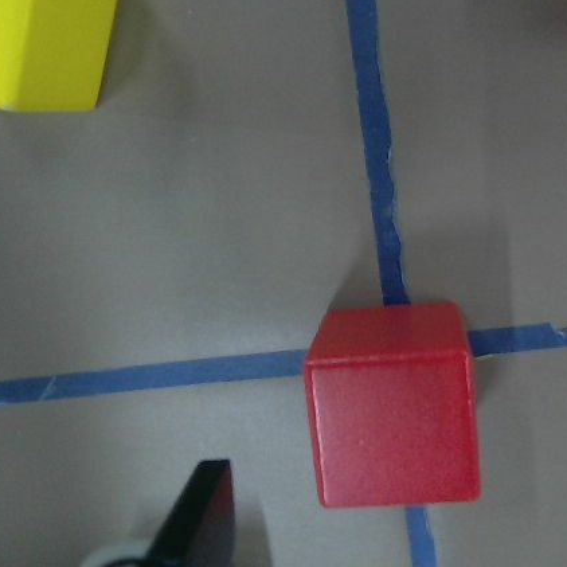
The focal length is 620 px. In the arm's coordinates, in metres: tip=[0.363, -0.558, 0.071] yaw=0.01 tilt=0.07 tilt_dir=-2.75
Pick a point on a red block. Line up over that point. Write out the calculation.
Red block: pixel (388, 371)
Going straight down, the gripper lands at: (418, 431)
Offset right in the picture ≈ -0.008 m
Offset up in the picture ≈ 0.018 m
Picture right, in the arm's axes = (cos(yaw), sin(yaw)) = (cos(0.01), sin(0.01)) = (1.000, 0.010)
Picture up, in the arm's axes = (-sin(yaw), cos(yaw)) = (-0.010, 1.000)
Move = offset right × picture right + offset up × picture up = -0.008 × (1.000, 0.010) + 0.018 × (-0.010, 1.000) = (-0.008, 0.018) m
Goal = tip + move = (0.363, -0.558) + (-0.008, 0.018) = (0.355, -0.540) m
Length of the move = √((-0.008)² + 0.018²) = 0.01970 m
Lined up before moving (within 0.02 m)? 0.01970 < 0.02, so yes
